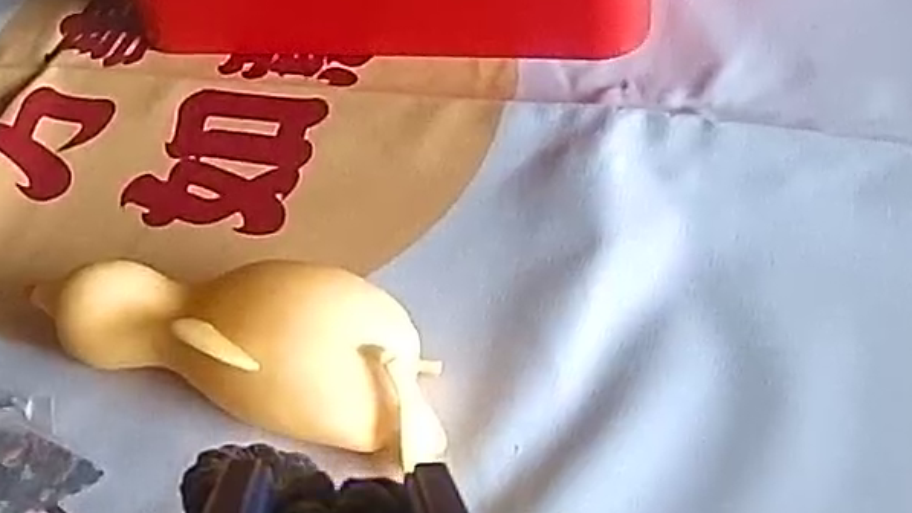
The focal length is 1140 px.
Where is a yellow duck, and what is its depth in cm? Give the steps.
Pixel: (292, 348)
Edge pixels: (226, 412), (270, 261)
Apparent size = sqrt((270 - 226)**2 + (412 - 261)**2) = 157 px
Physical size ~ 3.8 cm
Depth = focal length * physical size / apparent size = 1140 * 3.8 / 157 = 27.6 cm
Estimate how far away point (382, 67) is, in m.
0.379
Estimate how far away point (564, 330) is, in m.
0.285
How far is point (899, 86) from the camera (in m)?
0.328
